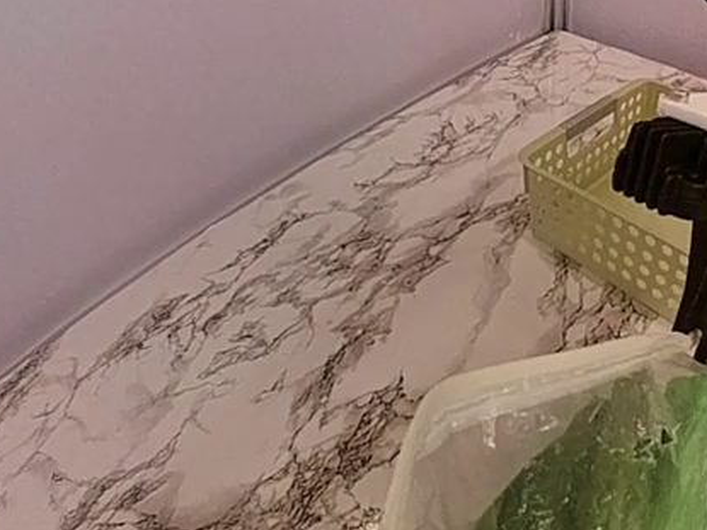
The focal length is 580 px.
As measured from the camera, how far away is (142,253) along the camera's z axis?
0.571 meters

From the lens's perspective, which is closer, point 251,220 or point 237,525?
point 237,525

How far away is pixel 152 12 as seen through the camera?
0.468 m

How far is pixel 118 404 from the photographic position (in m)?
0.444

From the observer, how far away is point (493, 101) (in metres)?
0.667

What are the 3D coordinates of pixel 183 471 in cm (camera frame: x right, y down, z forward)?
(-12.7, 14.8, 39.0)

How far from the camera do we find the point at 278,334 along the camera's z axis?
0.466 m

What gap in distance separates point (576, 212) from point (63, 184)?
0.448 metres

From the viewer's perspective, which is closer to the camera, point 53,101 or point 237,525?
point 237,525

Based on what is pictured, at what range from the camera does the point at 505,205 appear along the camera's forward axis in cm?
52.7

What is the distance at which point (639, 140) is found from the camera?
0.505 feet

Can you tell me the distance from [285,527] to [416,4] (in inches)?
23.10

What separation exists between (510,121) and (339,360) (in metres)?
0.358

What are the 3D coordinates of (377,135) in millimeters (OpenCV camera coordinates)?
(26, -149, 652)

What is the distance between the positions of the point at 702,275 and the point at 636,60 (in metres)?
0.622

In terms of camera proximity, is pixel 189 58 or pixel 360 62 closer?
pixel 189 58

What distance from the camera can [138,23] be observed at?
0.465m

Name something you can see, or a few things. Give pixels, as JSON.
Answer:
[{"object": "basket", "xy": [619, 213]}]
